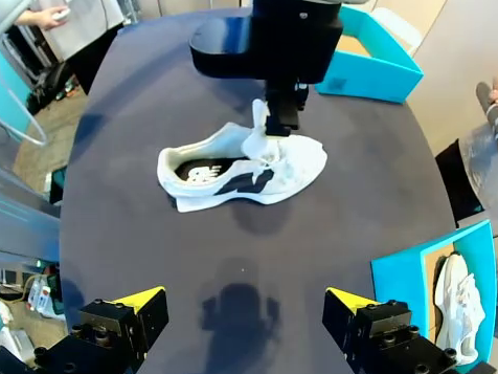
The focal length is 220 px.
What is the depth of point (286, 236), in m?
0.38
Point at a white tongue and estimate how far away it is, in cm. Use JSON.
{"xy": [257, 147], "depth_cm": 31.7}
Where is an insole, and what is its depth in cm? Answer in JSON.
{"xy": [202, 171], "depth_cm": 35.9}
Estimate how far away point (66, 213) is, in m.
0.37
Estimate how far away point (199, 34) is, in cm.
13.7
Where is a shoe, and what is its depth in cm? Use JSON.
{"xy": [239, 162], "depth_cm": 29.9}
